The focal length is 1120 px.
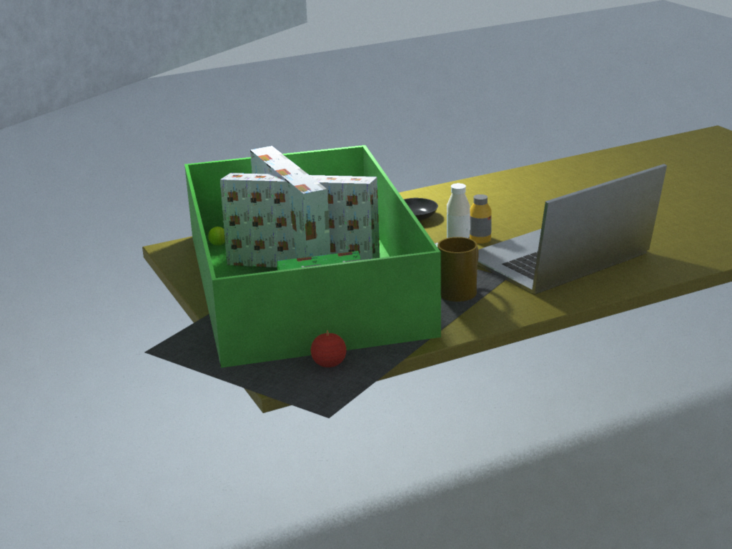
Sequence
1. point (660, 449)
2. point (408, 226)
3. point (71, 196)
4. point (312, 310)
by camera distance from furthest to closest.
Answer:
point (71, 196)
point (660, 449)
point (408, 226)
point (312, 310)

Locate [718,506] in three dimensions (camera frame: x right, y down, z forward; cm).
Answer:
(85.8, 56.4, 273.2)

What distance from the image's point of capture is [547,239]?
2124 millimetres

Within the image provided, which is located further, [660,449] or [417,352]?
[660,449]

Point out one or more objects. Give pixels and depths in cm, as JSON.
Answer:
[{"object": "mug", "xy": [458, 268], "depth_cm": 213.6}, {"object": "bottle", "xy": [480, 219], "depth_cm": 238.9}]

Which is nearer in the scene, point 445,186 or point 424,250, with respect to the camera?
point 424,250

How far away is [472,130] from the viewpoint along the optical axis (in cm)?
539.7

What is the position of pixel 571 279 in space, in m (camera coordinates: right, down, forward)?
(0.408, 0.009, 2.228)

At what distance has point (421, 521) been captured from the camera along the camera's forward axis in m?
2.717

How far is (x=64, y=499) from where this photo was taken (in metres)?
2.844

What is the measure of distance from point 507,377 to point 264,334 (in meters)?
1.494

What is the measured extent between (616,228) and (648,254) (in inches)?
5.61

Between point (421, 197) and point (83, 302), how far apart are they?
64.67 inches

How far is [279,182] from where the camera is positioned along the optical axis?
87.89 inches

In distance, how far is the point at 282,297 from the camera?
1935mm

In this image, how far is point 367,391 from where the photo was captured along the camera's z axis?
3267 mm

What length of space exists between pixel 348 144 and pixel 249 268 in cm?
301.2

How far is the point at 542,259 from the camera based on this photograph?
214.5 centimetres
